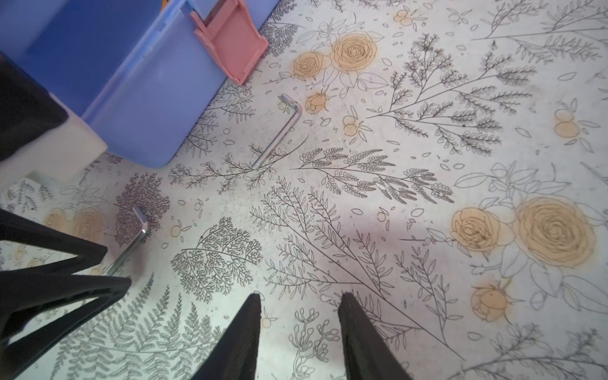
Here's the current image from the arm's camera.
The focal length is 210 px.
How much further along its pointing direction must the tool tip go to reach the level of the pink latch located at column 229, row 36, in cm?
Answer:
14.9cm ahead.
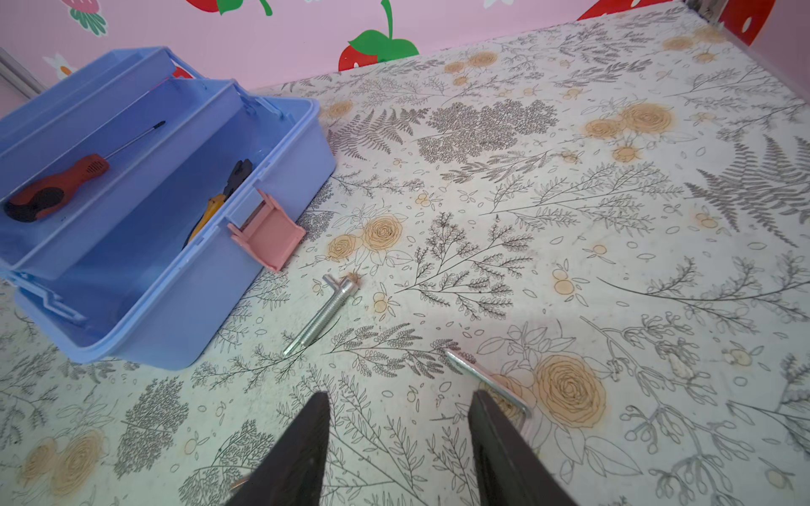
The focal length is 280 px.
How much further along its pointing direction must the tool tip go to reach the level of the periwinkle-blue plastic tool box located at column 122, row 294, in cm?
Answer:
18.3cm ahead.
